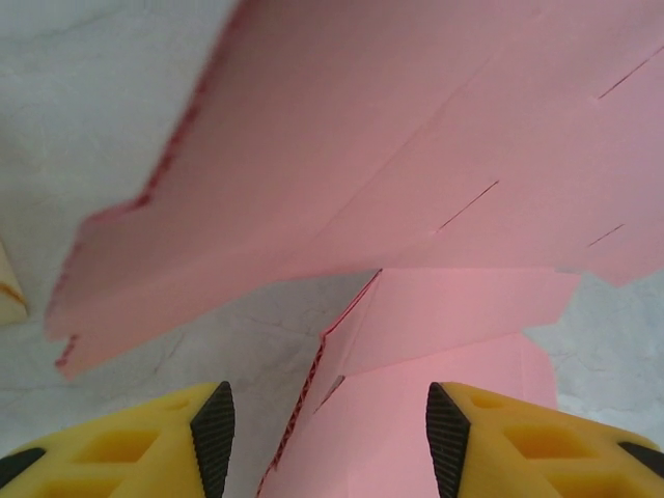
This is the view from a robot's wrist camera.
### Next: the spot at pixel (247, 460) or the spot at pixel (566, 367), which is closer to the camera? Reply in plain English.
Comparing how far the spot at pixel (247, 460) and the spot at pixel (566, 367) are from the camera, the nearer is the spot at pixel (247, 460).

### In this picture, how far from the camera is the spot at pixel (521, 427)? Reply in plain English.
In this image, the depth of the spot at pixel (521, 427) is roughly 6.9 cm.

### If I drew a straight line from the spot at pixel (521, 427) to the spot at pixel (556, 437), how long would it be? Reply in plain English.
Between the spot at pixel (521, 427) and the spot at pixel (556, 437), the distance is 0.6 cm.

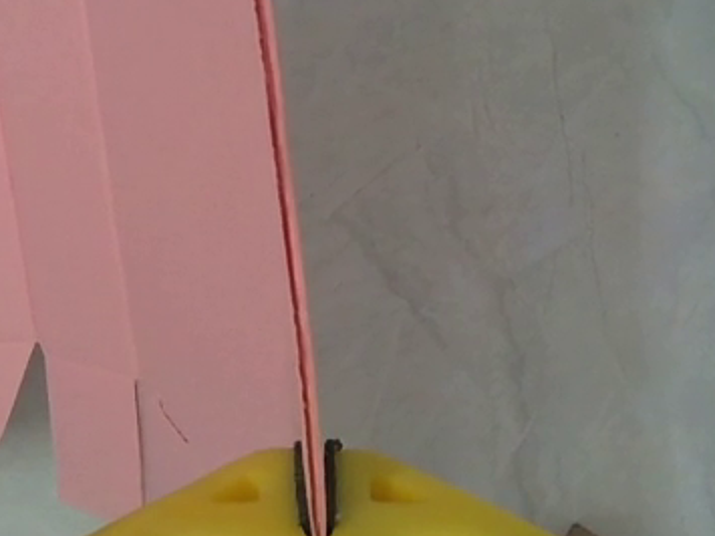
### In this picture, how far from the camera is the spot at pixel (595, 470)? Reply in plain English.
In this image, the depth of the spot at pixel (595, 470) is roughly 31.7 cm.

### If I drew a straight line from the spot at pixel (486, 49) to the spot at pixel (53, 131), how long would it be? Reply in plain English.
Between the spot at pixel (486, 49) and the spot at pixel (53, 131), the distance is 16.9 cm.

